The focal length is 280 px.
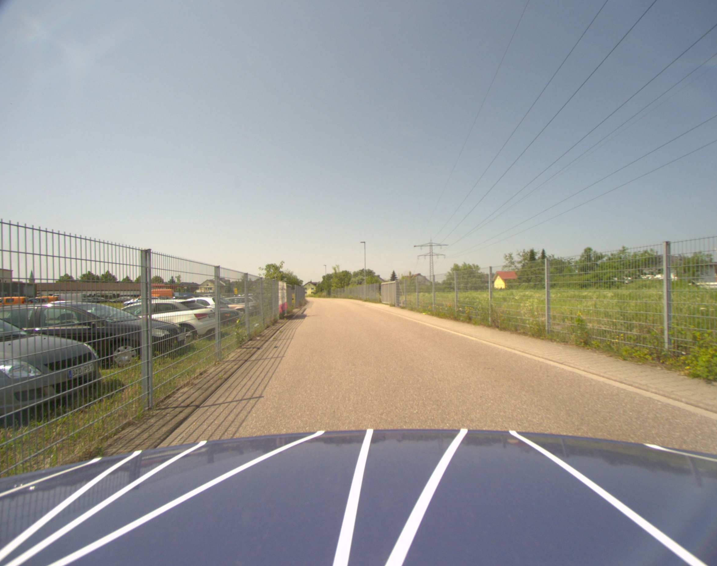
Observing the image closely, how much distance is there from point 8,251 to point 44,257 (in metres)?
0.29

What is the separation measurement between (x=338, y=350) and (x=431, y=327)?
15.1 feet

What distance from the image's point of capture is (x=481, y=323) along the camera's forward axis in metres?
9.81

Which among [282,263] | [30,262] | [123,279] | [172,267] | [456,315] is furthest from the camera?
[282,263]

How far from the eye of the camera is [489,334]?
8.62 m

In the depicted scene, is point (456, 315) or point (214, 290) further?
point (456, 315)

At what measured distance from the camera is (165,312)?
4.15 m

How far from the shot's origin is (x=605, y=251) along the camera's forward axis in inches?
1952

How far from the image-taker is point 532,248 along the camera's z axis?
253 ft

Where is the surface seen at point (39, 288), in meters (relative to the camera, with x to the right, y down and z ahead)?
(-2.66, 0.05, 2.45)

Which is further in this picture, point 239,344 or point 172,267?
point 239,344

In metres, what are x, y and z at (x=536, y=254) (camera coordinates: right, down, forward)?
(50.25, -7.83, 76.09)

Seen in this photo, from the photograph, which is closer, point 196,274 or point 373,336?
point 196,274

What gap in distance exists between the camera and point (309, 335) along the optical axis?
10.3 meters

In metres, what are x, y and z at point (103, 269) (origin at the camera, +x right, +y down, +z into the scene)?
(-2.69, -0.13, 3.08)

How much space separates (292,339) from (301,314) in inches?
403

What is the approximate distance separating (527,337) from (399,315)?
27.5ft

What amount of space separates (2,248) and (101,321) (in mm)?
1090

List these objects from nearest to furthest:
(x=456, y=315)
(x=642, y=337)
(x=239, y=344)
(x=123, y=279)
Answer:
(x=123, y=279)
(x=642, y=337)
(x=239, y=344)
(x=456, y=315)

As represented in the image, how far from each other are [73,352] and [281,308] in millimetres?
13022

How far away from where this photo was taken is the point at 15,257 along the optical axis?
2250 millimetres

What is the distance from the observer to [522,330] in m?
7.88

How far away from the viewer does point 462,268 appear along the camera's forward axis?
66.1 metres
